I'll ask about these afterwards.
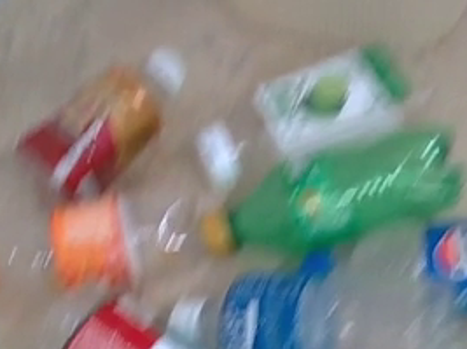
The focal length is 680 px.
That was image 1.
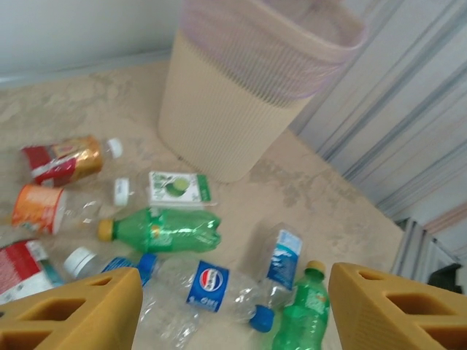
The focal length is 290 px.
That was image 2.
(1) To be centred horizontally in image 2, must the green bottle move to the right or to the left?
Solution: right
